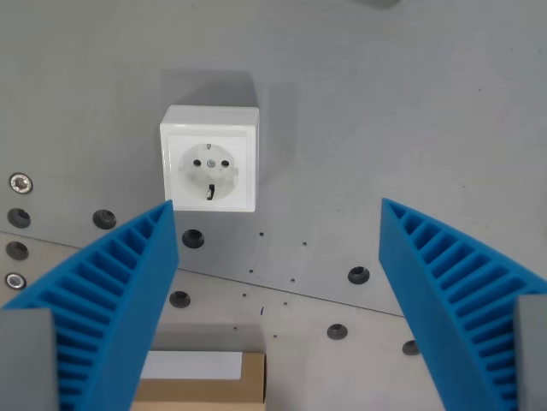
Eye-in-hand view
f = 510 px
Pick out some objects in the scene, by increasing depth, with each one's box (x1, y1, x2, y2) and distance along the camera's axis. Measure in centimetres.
1. white power socket: [160, 105, 259, 211], 35.1 cm
2. metal screw: [10, 173, 32, 194], 39.3 cm
3. brown cardboard box: [131, 353, 266, 411], 42.1 cm
4. metal screw: [5, 272, 26, 290], 43.2 cm

